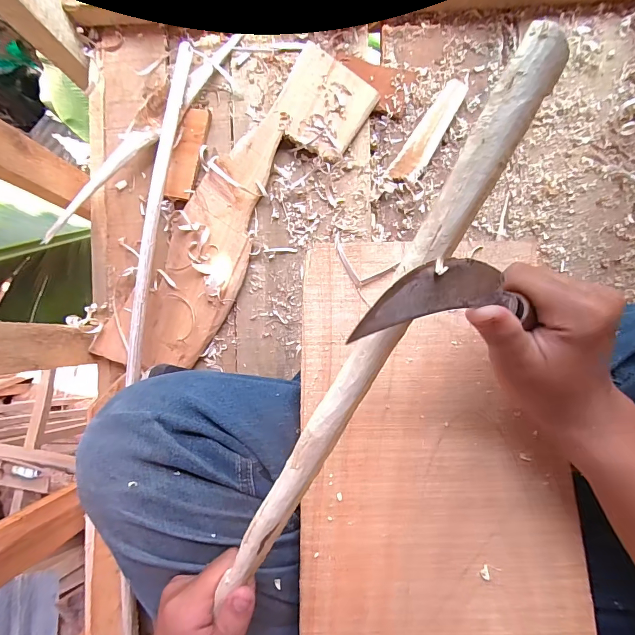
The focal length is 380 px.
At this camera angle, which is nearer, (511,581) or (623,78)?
(511,581)

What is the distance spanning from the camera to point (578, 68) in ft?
1.51

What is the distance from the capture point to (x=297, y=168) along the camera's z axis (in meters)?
0.48

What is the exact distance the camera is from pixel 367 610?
255 millimetres

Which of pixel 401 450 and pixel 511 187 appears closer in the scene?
pixel 401 450

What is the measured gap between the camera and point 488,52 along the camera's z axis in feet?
1.56

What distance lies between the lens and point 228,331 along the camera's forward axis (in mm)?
490

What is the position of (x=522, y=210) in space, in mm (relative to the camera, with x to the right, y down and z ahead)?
(249, -131, 460)

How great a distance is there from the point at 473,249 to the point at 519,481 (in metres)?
0.18

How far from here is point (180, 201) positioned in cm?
48.6

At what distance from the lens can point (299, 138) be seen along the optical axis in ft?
1.53

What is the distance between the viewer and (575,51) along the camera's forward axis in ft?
1.51

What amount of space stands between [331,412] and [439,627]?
19.6 cm

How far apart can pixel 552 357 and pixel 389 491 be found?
14.4 centimetres

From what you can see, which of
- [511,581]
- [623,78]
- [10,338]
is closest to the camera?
[511,581]

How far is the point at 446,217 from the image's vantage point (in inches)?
5.81

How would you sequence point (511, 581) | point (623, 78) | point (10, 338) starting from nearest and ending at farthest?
point (511, 581), point (10, 338), point (623, 78)

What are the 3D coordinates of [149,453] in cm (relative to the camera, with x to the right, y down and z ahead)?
(-11.5, 9.3, 25.8)

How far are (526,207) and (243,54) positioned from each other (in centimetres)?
40.8

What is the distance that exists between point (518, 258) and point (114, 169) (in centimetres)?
46.2

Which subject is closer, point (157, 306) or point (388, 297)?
point (388, 297)

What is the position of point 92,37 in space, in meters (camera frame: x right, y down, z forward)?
(-0.303, -0.378, 0.509)
